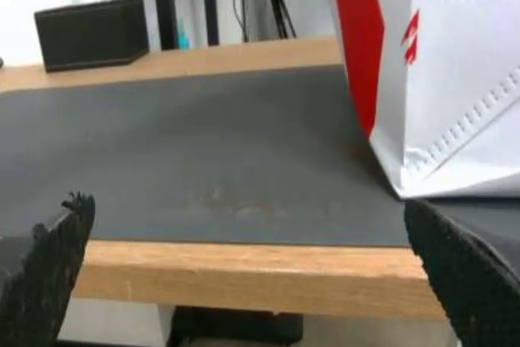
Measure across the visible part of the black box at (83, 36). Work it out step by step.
Physical size ≈ 22.7 cm
Edge pixels: (40, 43), (146, 27)
Size in pixels = √((146 − 40)² + (43 − 27)²) = 107 px
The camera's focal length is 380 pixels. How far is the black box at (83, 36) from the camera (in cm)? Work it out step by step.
Distance = focal length × physical size / size in pixels = 380 × 22.7 / 107 = 80.6 cm
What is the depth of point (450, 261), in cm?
10.1
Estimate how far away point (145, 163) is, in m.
0.371
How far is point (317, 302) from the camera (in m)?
0.240
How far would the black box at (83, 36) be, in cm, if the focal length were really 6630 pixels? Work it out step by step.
Distance = focal length × physical size / size in pixels = 6630 × 22.7 / 107 = 1406.6 cm
